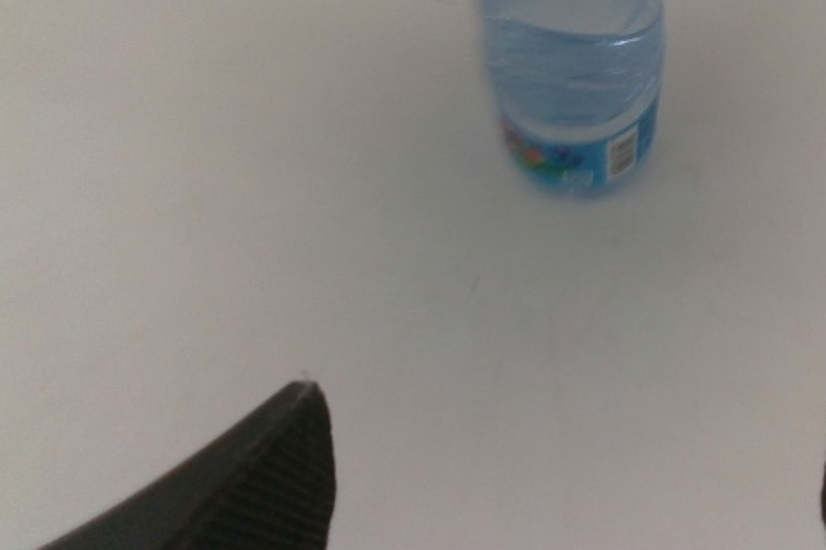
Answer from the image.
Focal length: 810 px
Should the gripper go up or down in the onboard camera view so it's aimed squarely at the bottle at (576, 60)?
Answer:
up
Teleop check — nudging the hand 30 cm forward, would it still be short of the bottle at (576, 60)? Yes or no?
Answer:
no
